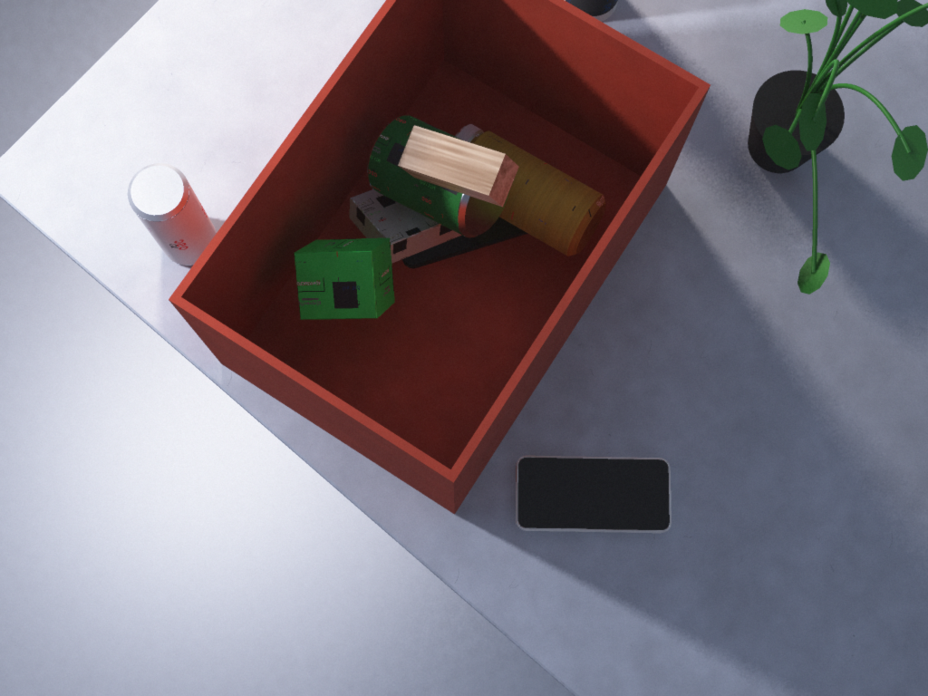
Question: What's the depth of the jar at x=545, y=197 in this frame?
a. 2258 mm
b. 1581 mm
c. 1107 mm
Answer: c. 1107 mm

Question: What's the depth of the block at x=459, y=165 in this frame?
a. 478 mm
b. 1008 mm
Answer: b. 1008 mm

Question: What's the depth of the box at x=344, y=278 in this frame?
a. 1910 mm
b. 1059 mm
c. 3444 mm
Answer: b. 1059 mm

